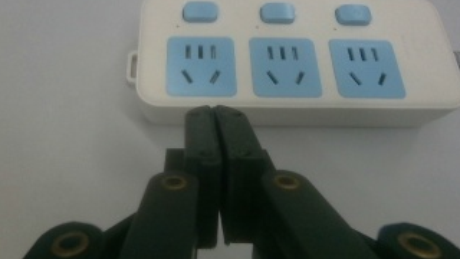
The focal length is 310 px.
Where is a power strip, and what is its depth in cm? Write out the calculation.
Pixel: (306, 59)
Edge pixels: (130, 56), (455, 62)
Span in the image = √((455 - 130)² + (62 - 56)²) = 325 px
Real span ≈ 17.8 cm
Distance from the camera = focal length · real span / span in the image = 310 · 17.8 / 325 = 17.0 cm
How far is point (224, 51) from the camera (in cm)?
16.2
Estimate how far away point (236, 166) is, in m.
0.076
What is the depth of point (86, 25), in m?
0.202
